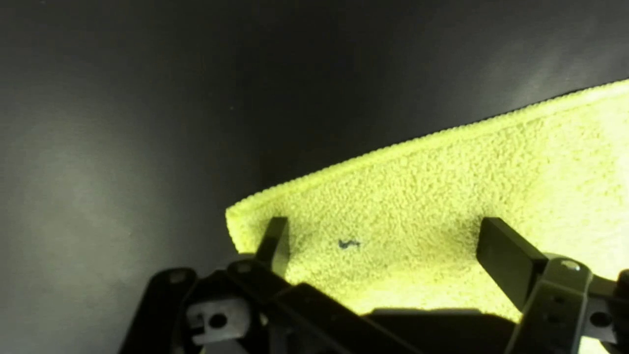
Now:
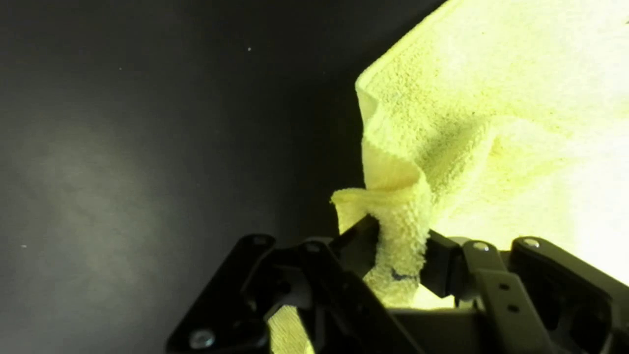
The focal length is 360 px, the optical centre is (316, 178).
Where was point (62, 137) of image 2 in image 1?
[43, 312]
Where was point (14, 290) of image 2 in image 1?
out of view
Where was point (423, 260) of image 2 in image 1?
on the gripper
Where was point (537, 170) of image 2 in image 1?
out of view
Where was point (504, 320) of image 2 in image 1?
on the gripper
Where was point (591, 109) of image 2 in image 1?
out of view
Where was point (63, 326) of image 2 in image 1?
out of view
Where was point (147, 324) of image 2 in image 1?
out of view
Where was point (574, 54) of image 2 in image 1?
out of view
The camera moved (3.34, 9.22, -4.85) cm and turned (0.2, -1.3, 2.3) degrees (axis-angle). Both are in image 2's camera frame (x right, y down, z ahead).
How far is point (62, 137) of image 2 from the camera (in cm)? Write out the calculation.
Same point in image 1: (43, 312)
Lens distortion: small
With the camera's turn undone = (43, 312) rotated by (-0.2, 1.3, -2.3) degrees = (61, 322)
Parallax in y = 322 − 137 = 185 px
Pixels from centre = 322 − 178 = 144 px
Depth = (focal length × move down − pixels from centre × move ahead) / parallax = (360 × 9.22 − 144 × (-4.85)) / 185 = (3319.2 − (-698.4)) / 185 = 4017.6 / 185 = 21.7 cm
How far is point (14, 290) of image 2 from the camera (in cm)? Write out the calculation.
Same point in image 1: out of view, so can't triangulate
Depth by eye ≈ 24.0 cm
